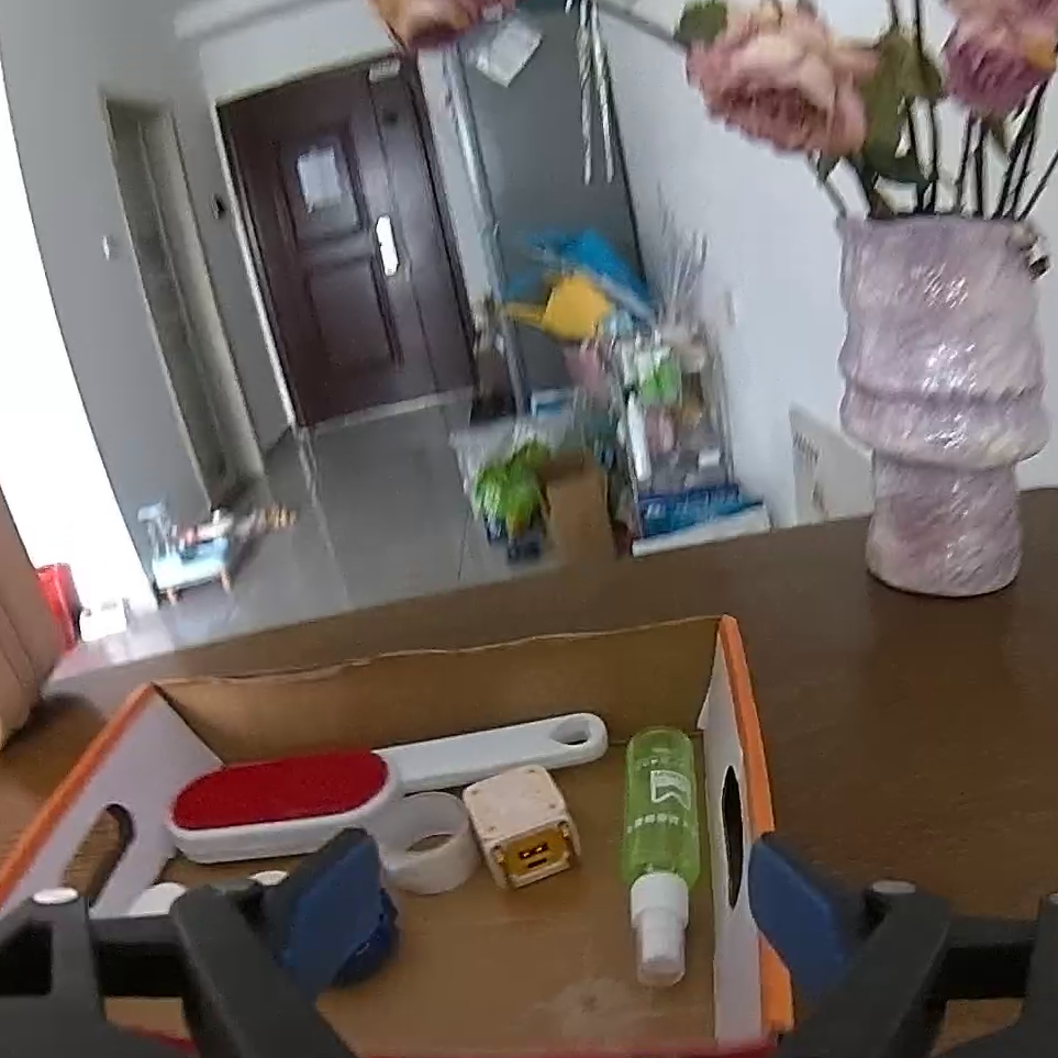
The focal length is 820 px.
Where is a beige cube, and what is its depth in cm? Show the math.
Position in the image: (522, 827)
Opposite edges: (505, 774), (542, 880)
Size in pixels = √((542 − 505)² + (880 − 774)²) = 112 px
True size ≈ 5.1 cm
Distance from the camera = focal length × true size ÷ size in pixels = 820 × 5.1 ÷ 112 = 37.3 cm
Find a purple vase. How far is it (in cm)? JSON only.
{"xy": [944, 432], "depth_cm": 43.1}
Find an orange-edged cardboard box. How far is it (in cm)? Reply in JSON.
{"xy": [745, 726], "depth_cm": 31.3}
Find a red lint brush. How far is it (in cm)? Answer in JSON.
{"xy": [284, 794], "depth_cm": 39.4}
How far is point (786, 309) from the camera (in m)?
1.38
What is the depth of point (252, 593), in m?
2.77
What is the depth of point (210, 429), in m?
3.64
